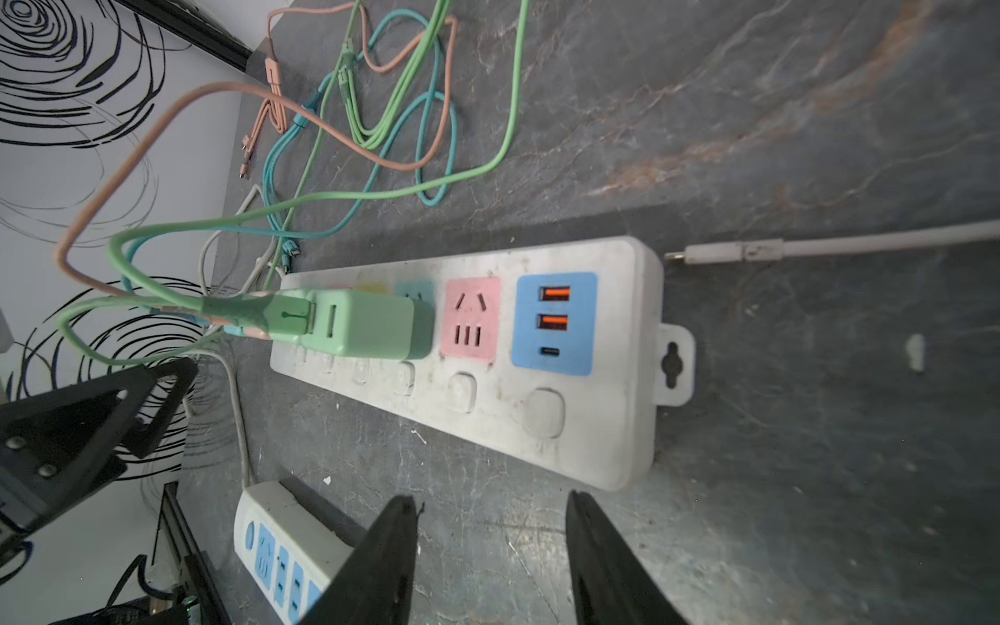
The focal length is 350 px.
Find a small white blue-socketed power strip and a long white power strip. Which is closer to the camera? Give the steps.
Small white blue-socketed power strip: at (289, 552), depth ≈ 23.8 cm
Long white power strip: at (543, 378), depth ≈ 12.7 cm
Depths: 12.7 < 23.8
Closer to the camera: long white power strip
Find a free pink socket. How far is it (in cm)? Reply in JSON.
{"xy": [470, 315], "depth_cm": 15.4}
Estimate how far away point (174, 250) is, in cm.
60.4
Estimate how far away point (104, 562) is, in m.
0.562
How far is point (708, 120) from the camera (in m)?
0.131
